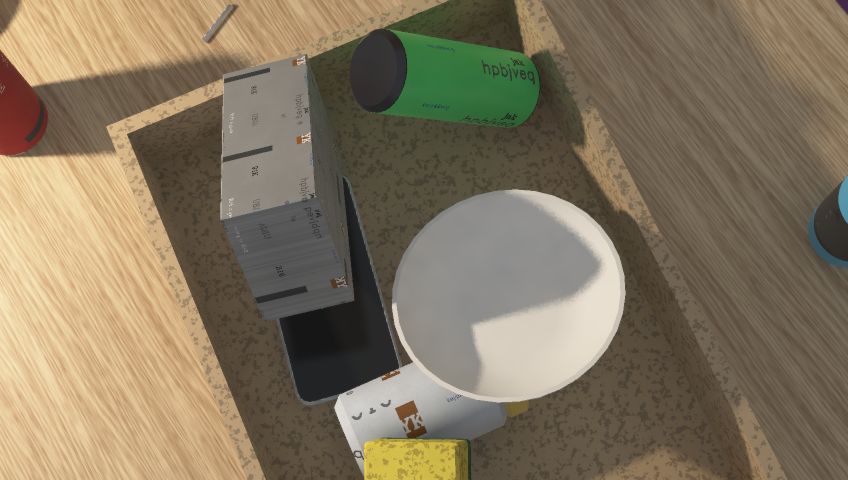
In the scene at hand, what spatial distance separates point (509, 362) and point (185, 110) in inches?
10.68

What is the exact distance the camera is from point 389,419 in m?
0.783

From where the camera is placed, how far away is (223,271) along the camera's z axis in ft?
2.867

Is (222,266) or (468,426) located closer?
(468,426)

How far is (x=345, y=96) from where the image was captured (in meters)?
0.907

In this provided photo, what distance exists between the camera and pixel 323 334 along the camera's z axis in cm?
85.2

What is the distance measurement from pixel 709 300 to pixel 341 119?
290mm

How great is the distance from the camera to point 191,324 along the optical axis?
0.791 metres

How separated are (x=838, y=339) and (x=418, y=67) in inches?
13.58

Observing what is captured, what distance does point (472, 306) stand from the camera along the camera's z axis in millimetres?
810

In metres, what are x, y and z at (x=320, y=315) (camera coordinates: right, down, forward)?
(-0.071, 0.052, 0.856)

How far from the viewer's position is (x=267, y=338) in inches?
33.88

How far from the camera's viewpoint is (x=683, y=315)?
788 millimetres

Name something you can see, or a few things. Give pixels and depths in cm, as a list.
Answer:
- box (284, 189): 72.9 cm
- can (443, 79): 79.4 cm

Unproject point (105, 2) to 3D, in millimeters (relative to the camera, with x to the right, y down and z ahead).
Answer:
(-238, -177, 935)

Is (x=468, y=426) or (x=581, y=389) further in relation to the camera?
(x=581, y=389)

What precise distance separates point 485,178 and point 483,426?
0.186 metres

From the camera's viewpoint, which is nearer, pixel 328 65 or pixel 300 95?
pixel 300 95
